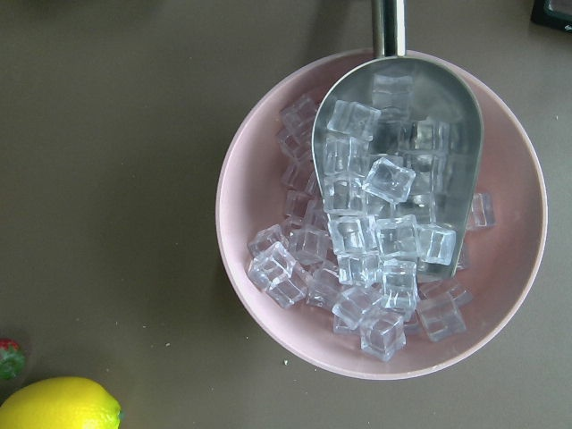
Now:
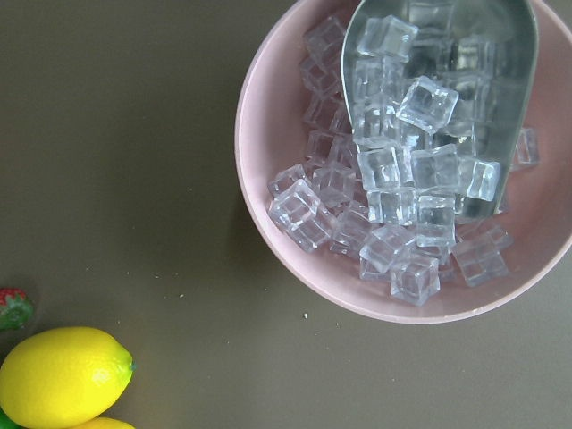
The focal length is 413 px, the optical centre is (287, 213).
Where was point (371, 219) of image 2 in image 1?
[341, 280]
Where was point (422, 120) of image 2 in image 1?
[384, 194]
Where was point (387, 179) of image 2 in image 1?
[355, 245]
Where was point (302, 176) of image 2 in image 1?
[280, 236]
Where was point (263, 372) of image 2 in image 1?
[245, 417]
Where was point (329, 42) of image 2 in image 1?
[302, 118]
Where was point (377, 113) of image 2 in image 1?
[345, 184]
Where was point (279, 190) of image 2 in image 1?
[258, 249]
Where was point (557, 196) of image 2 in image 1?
[509, 257]
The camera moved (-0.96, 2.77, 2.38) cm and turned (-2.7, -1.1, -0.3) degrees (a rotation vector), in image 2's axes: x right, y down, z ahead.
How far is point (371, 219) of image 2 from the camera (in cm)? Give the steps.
In image 1: (341, 280)
Lens distortion: small
Corrected for the turn = (341, 280) rotated by (2.7, 1.1, 0.3) degrees = (348, 261)
Parallax in y = 261 - 219 = 42 px
Pixels from centre = 261 - 213 = 48 px
Depth = (focal length · move down - pixels from centre · move ahead) / parallax = (413 · 2.77 - 48 · 2.38) / 42 = (1144.01 - 114.24) / 42 = 1029.77 / 42 = 24.5 cm
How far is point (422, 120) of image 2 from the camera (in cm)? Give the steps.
In image 1: (384, 194)
Lens distortion: small
Corrected for the turn = (384, 194) rotated by (2.7, 1.1, 0.3) degrees = (393, 175)
Parallax in y = 175 - 120 = 55 px
Pixels from centre = 175 - 213 = -38 px
Depth = (focal length · move down - pixels from centre · move ahead) / parallax = (413 · 2.77 - (-38) · 2.38) / 55 = (1144.01 - (-90.44)) / 55 = 1234.45 / 55 = 22.4 cm
